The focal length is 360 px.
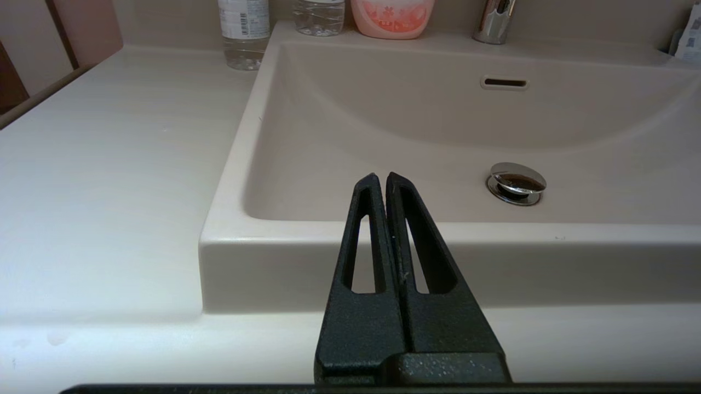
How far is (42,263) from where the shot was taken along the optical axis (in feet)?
0.722

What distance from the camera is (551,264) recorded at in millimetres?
192

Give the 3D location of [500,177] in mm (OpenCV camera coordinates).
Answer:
(179, -29, 419)

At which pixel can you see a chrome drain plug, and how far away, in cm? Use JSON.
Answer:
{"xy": [516, 182], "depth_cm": 41.4}

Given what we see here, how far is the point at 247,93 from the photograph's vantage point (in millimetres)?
412

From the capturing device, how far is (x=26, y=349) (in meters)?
0.175

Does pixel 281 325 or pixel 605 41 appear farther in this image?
pixel 605 41

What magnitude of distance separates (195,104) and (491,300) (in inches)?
13.52

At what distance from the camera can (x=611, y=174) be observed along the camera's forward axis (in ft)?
1.455

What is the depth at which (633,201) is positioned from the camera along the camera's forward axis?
0.399 metres

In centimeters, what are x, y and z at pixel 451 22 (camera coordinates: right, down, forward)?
(15.2, -26.3, 51.9)

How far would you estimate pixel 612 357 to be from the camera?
194mm

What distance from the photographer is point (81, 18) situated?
49.3 cm

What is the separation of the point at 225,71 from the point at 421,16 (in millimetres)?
259

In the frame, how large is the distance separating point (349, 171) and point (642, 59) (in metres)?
0.458

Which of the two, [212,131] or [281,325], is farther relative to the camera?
[212,131]

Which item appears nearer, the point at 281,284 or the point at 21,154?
the point at 281,284

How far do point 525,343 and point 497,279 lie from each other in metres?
0.039
